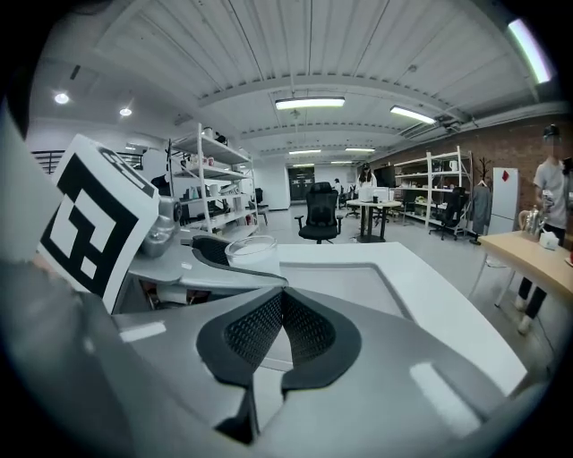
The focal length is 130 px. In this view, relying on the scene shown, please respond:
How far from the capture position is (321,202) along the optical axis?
191.2 cm

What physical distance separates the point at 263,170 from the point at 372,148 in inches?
177.43

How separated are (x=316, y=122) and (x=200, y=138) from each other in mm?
2999

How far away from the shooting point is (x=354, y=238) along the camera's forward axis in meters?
2.410

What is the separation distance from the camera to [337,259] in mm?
399

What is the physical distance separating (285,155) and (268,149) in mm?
715

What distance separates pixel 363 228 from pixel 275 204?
348.4cm

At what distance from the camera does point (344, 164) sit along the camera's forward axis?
187.28 inches

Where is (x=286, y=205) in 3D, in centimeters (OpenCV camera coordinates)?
(-4.2, -77.3, 511.0)

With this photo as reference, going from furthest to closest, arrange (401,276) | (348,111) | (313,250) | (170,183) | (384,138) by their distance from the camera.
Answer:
1. (384,138)
2. (348,111)
3. (170,183)
4. (313,250)
5. (401,276)

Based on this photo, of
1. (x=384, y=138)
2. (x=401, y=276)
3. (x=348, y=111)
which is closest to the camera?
(x=401, y=276)

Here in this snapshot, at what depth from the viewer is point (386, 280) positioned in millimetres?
241

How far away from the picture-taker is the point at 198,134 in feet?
4.034

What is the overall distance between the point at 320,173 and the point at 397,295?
17.806ft

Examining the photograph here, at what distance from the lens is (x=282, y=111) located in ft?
7.994

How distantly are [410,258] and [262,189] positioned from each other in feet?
17.179

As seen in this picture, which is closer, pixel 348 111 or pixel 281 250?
pixel 281 250

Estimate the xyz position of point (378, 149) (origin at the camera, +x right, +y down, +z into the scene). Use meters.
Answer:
(3.646, -3.035, 4.397)

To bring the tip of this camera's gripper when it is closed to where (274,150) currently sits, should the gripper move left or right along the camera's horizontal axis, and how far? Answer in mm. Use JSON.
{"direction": "left", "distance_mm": 479}

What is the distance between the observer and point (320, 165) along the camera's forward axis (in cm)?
492.5

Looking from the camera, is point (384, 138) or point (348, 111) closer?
point (348, 111)

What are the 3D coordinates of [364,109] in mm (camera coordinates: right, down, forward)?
(1725, -2580, 2201)

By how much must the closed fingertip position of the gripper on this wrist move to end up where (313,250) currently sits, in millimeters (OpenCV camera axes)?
(106, 38, 384)

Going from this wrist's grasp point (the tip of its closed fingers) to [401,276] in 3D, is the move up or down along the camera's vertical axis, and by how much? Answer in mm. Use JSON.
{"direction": "down", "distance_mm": 78}

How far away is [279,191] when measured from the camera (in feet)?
16.549

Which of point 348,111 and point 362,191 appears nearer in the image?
point 362,191

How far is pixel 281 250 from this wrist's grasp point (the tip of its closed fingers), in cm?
41.1
